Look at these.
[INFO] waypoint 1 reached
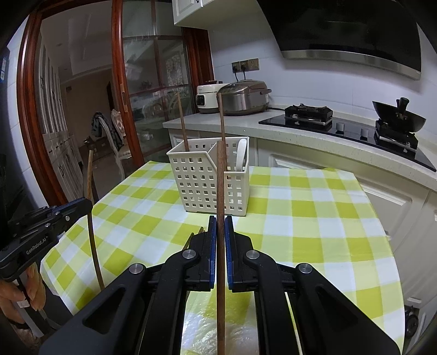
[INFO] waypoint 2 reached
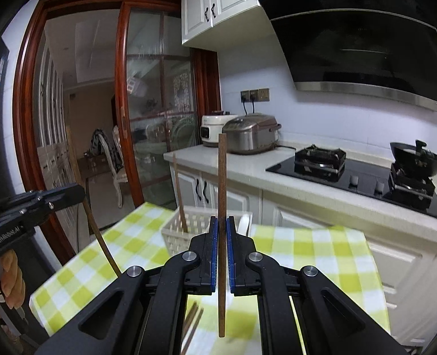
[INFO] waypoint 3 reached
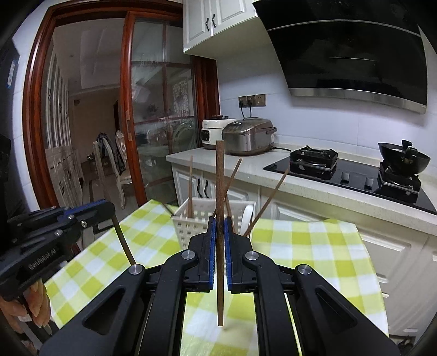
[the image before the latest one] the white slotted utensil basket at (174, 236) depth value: 27.6 cm
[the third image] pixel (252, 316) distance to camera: 22.9 cm
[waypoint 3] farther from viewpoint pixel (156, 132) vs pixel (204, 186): pixel (156, 132)
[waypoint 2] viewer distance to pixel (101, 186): 314.4 cm
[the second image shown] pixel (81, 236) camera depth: 152.4 cm
